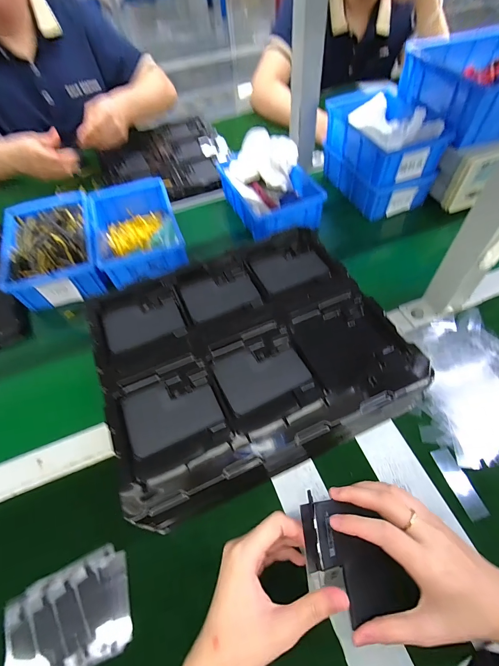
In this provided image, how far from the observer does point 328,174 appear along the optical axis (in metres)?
0.686

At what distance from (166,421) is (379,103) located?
2.277ft

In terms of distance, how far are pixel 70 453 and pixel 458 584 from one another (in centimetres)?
40.6

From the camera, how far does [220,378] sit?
33.9cm

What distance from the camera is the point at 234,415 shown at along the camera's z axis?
1.031ft

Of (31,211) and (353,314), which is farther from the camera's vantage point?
(31,211)

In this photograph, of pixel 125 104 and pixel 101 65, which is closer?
pixel 125 104

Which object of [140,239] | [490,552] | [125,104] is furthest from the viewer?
[125,104]

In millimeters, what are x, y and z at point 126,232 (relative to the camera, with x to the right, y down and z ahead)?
(-225, -183, 607)

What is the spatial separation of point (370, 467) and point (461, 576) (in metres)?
0.135

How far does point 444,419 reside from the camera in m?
0.372

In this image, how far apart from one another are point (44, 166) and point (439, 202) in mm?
799

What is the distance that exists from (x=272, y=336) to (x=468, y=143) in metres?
0.485

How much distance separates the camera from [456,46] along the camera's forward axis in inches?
24.09

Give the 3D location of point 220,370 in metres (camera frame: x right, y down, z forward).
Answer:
(-0.032, 0.042, 0.345)

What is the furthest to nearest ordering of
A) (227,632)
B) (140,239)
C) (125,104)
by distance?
1. (125,104)
2. (140,239)
3. (227,632)

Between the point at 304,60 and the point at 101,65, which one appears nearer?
the point at 304,60

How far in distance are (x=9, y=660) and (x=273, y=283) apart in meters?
0.458

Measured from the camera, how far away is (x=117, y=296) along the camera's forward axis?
422mm

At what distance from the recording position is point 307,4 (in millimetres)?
530

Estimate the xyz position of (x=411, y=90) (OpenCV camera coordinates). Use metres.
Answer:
(0.295, -0.437, 0.597)

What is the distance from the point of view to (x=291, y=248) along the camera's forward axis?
1.490 ft

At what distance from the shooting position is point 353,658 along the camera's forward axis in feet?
0.843
